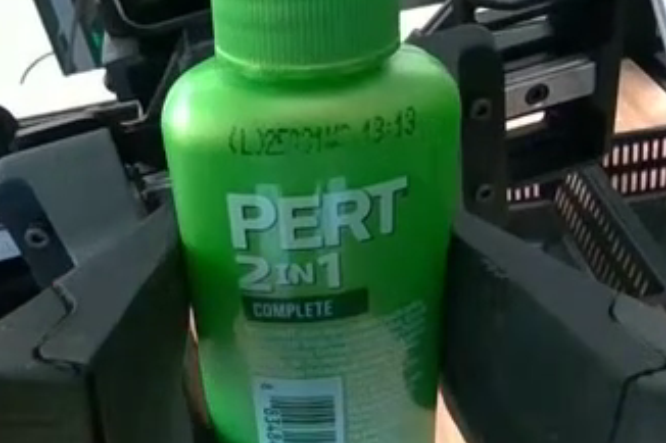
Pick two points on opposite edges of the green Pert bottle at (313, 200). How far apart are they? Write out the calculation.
Physical span ≈ 3.7 cm
Endpoints: (174, 200), (456, 200)
Span in pixels = 456 - 174 = 282 px
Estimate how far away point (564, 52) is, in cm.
16.1
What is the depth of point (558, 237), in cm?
47.1
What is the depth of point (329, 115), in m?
0.077
